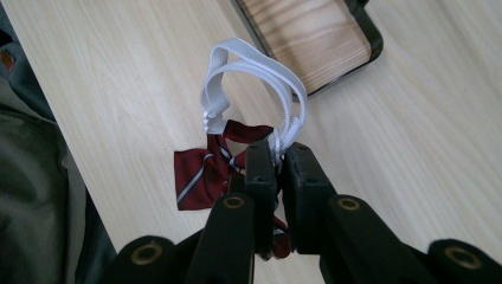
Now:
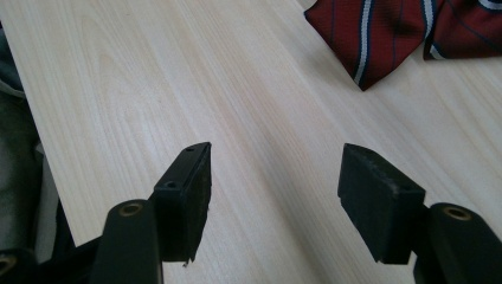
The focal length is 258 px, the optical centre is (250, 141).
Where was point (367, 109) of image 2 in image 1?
hidden
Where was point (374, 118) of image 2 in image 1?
hidden
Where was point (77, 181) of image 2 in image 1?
[110, 206]
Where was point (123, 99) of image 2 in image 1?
[139, 150]
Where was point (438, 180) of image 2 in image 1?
hidden
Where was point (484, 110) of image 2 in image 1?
[369, 174]
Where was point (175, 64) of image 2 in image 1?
[176, 127]
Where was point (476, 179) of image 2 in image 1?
hidden
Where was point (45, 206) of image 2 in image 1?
[75, 210]
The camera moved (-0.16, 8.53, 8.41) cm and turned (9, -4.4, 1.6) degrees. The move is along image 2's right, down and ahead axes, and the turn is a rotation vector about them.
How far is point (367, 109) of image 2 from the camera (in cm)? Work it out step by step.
Same point in image 1: hidden, so can't triangulate
Depth by eye ~ 16.1 cm
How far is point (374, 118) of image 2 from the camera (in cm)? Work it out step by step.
Same point in image 1: hidden, so can't triangulate
Depth by eye ~ 16.0 cm
